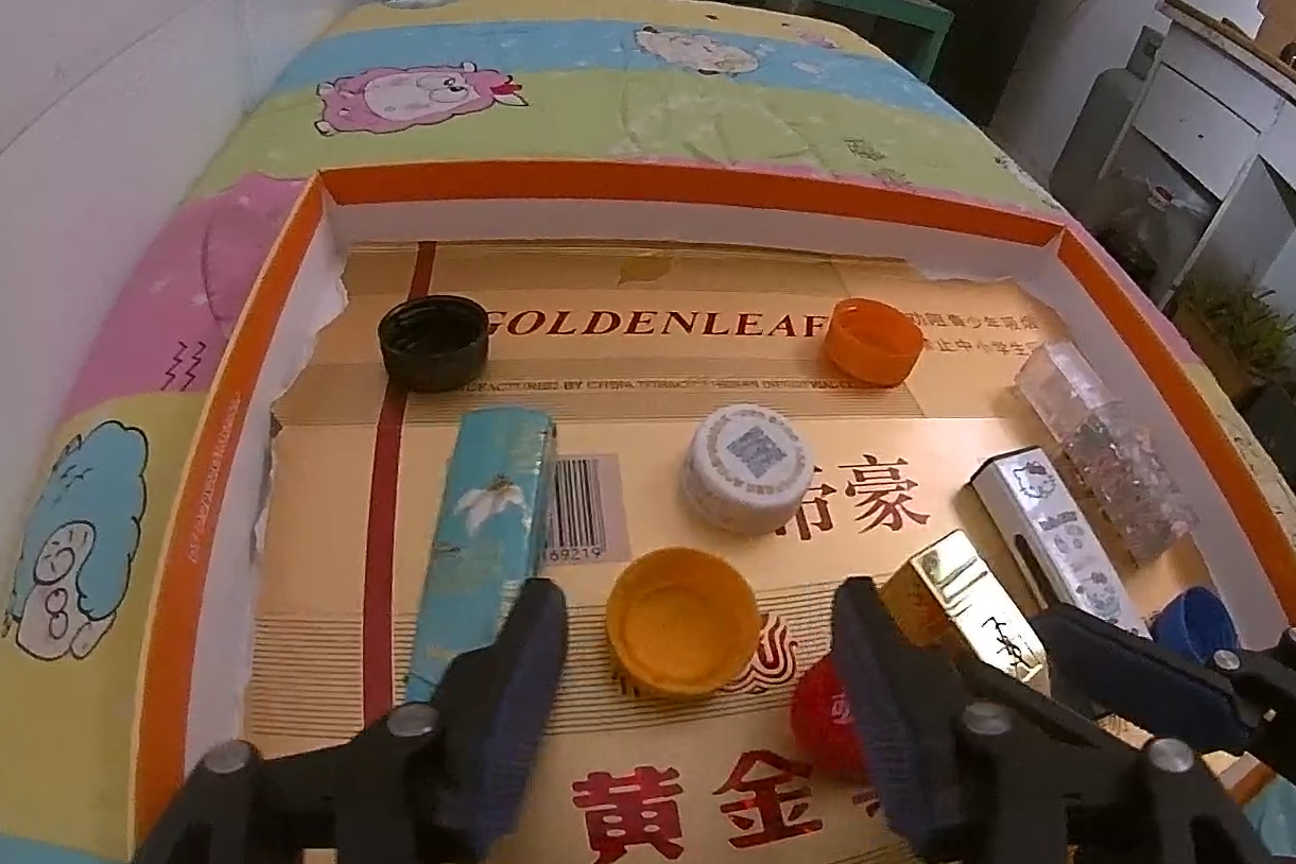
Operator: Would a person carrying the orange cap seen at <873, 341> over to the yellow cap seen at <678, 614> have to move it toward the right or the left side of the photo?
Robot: left
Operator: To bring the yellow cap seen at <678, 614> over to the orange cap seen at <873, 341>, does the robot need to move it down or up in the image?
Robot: up
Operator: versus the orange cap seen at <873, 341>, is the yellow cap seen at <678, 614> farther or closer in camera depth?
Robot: closer
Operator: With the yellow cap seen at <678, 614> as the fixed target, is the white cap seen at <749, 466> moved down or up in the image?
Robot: down
